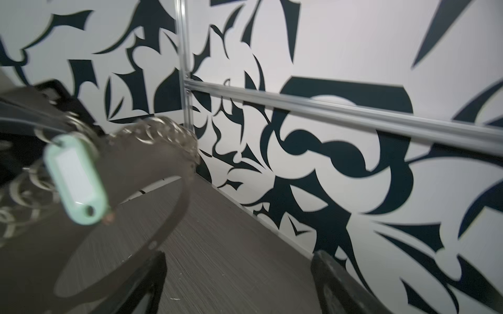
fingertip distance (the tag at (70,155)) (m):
0.11
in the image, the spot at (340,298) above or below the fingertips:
below
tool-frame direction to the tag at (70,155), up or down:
up
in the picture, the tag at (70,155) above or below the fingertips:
above
